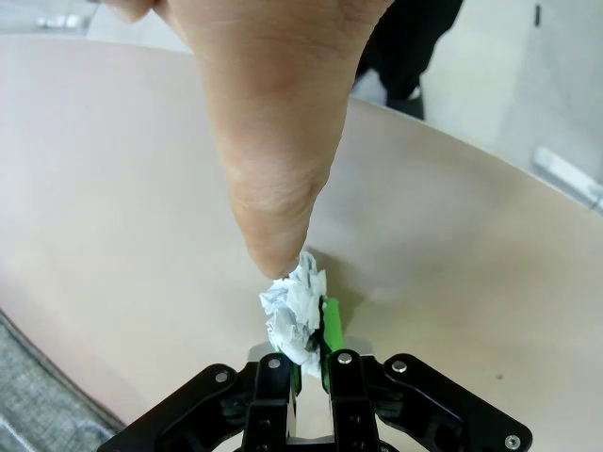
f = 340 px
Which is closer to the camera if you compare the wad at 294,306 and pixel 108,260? wad at 294,306
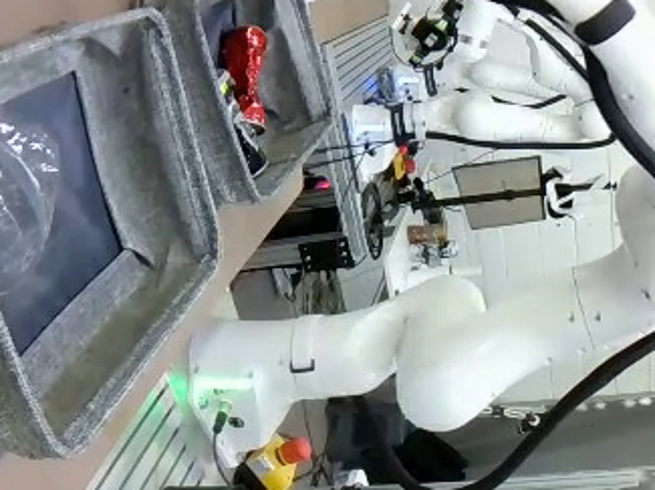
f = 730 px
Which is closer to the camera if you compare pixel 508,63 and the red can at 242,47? red can at 242,47
